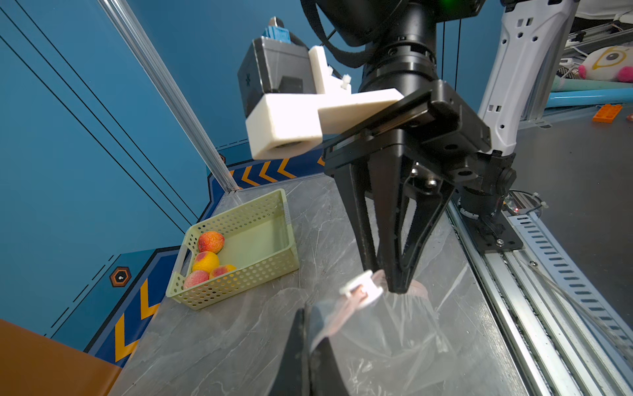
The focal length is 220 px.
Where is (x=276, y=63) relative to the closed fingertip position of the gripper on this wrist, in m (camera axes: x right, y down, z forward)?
(-0.015, -0.104, 0.003)

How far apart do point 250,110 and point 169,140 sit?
0.752 m

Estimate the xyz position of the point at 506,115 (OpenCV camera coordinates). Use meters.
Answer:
(0.306, -0.115, 0.345)

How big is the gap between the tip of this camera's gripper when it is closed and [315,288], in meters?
0.395

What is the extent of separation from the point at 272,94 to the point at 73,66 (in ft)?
2.291

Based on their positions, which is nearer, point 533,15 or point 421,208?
point 421,208

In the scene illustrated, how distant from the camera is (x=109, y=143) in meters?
0.549

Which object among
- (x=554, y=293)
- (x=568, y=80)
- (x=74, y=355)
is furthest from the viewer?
(x=568, y=80)

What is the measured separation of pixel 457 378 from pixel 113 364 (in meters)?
0.667

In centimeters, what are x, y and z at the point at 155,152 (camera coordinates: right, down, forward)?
(-45.9, -11.5, 66.0)

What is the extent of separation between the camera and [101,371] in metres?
0.463

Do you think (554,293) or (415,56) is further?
(554,293)

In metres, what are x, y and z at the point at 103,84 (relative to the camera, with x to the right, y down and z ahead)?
(-0.517, -0.256, 0.556)

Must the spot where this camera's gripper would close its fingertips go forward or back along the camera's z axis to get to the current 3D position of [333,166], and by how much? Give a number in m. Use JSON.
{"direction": "forward", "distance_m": 0.074}

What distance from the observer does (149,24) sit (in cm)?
62.3

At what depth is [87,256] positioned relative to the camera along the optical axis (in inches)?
18.60

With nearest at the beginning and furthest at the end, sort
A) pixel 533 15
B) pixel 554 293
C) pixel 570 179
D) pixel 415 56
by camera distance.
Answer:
pixel 415 56
pixel 533 15
pixel 554 293
pixel 570 179

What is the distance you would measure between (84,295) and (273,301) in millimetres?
389

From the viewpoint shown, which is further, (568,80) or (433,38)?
(568,80)

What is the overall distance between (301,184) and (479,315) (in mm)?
547

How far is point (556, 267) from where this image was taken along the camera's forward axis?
1.180 ft

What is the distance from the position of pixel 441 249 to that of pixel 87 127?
815 mm

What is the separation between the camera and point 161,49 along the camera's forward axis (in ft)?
2.160

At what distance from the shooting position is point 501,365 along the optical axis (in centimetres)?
30.1

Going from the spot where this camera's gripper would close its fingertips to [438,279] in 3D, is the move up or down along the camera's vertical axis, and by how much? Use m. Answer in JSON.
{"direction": "down", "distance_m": 0.095}

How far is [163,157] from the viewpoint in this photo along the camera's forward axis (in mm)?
685

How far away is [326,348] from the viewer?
71mm
